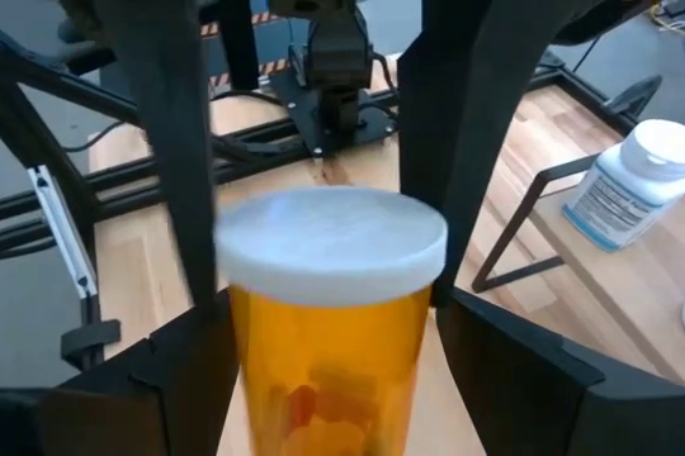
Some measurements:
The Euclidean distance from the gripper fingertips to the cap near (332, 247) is 4.0 cm.
